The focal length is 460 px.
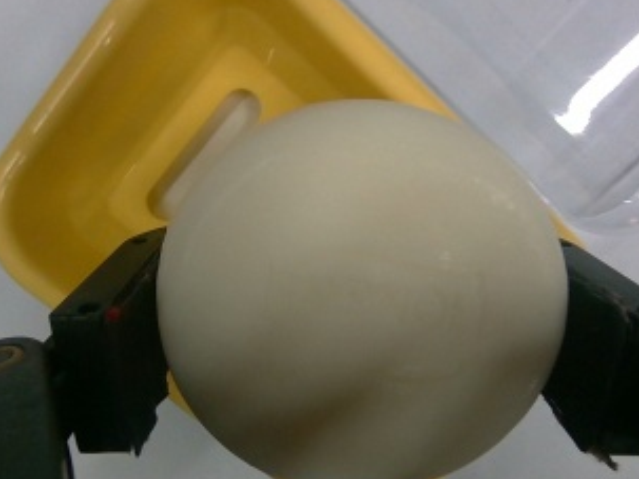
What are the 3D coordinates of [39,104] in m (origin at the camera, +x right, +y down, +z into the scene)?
(-0.058, -0.028, 0.092)

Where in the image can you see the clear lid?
(614, 85)

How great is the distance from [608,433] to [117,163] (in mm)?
120

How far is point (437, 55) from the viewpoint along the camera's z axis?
0.13 m

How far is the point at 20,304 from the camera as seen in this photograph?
0.467 feet

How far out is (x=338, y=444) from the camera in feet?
0.23

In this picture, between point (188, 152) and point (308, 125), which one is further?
point (188, 152)

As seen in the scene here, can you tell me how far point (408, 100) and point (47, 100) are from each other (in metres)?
0.07

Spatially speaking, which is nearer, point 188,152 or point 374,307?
point 374,307

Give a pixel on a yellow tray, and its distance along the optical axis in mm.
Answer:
(98,125), 106 mm

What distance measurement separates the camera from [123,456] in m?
0.16

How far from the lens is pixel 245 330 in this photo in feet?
0.22

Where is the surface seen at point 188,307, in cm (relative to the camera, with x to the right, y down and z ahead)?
(-2.0, 1.0, 7.0)

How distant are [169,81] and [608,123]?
0.12 meters

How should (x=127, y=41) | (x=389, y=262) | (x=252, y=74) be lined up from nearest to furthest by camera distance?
(x=389, y=262) → (x=127, y=41) → (x=252, y=74)

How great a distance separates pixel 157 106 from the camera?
0.12 m

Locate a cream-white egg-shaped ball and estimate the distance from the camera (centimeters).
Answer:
(361, 296), 6.5 centimeters

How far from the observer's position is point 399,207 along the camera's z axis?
0.07 meters

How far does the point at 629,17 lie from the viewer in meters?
0.12

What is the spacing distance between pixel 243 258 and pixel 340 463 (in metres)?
0.04
